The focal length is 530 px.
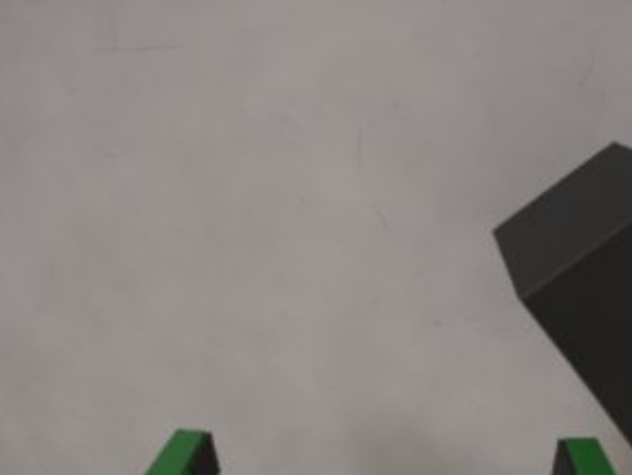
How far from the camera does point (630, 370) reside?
123 millimetres

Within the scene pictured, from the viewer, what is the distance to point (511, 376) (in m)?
0.20

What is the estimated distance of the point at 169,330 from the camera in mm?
226

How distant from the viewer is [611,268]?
4.60 inches

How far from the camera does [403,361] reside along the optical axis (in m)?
0.21

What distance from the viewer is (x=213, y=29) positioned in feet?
0.61

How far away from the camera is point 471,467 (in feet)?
0.71

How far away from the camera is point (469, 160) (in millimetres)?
180
